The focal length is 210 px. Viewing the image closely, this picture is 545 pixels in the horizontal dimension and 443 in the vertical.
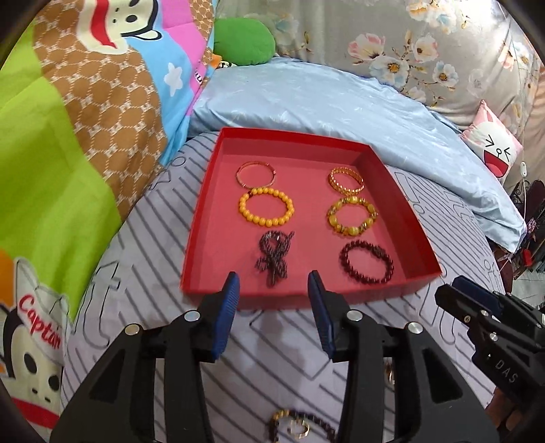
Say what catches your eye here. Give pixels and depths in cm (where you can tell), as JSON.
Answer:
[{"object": "light blue pillow", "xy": [340, 106], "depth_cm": 46.4}, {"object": "tangled dark bead strand", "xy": [274, 256]}, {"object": "green cushion", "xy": [244, 41]}, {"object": "dark red bead bracelet", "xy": [366, 261]}, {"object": "cartoon-monkey quilt", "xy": [85, 119]}, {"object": "red tray", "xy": [218, 269], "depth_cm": 19.4}]

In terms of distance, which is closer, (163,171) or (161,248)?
(161,248)

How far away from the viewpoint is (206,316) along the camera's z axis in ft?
0.25

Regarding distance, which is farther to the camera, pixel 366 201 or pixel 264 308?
pixel 366 201

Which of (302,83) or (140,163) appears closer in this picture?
(140,163)

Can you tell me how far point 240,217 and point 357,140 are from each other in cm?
27.7

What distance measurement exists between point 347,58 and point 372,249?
3.477ft

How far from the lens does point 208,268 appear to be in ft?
0.64

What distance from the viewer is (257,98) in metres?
0.40

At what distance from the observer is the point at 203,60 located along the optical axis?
0.40 meters

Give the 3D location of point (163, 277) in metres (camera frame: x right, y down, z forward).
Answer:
(-0.105, 0.054, 0.180)

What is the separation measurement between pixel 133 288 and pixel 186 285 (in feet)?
0.26

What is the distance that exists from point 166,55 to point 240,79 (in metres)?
0.32

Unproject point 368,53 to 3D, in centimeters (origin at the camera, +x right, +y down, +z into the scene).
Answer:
(48.7, -85.1, 71.7)

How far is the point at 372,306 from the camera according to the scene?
7.34 inches

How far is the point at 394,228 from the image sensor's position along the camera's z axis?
0.801 ft

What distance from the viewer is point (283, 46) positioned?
78.3cm

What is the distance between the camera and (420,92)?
2.599 feet
